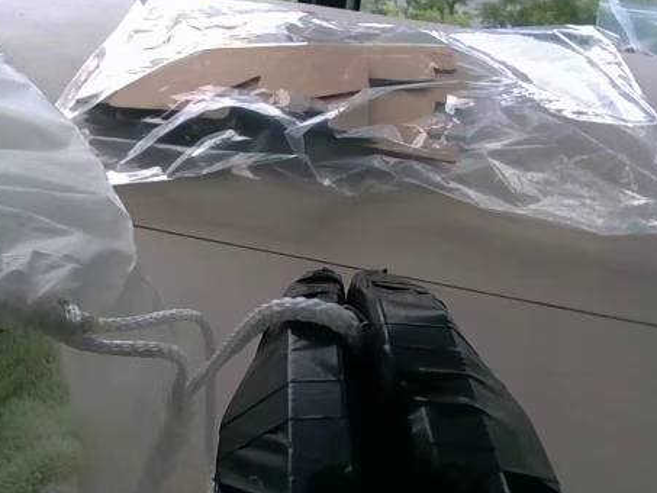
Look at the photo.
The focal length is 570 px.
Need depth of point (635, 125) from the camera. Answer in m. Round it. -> 0.29
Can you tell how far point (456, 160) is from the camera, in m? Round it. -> 0.29
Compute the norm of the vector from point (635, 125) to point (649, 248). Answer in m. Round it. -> 0.08
